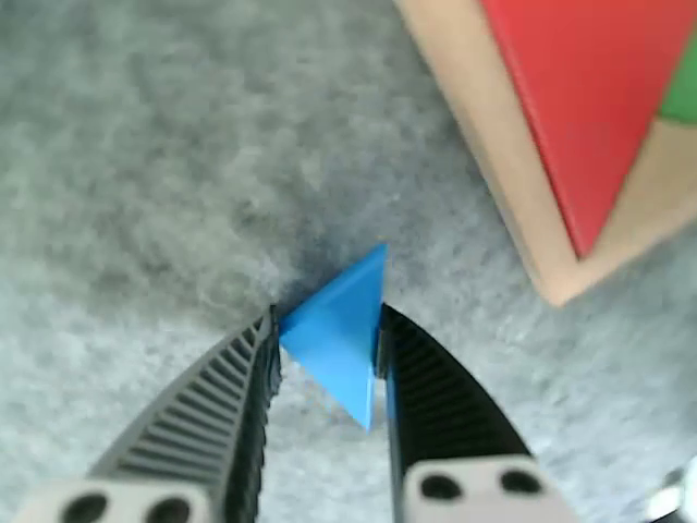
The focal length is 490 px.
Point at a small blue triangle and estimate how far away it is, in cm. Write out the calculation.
Location: (330, 332)
Edge pixels: (280, 327), (377, 336)
Span in the image = √((377 - 280)² + (336 - 327)²) = 97 px
Real span ≈ 2.4 cm
Distance = focal length · real span / span in the image = 490 · 2.4 / 97 = 12.1 cm
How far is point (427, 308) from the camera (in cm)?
13.2
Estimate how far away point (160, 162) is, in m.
0.098
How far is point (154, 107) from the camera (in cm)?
9.3
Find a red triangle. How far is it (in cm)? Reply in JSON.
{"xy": [591, 64], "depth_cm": 9.7}
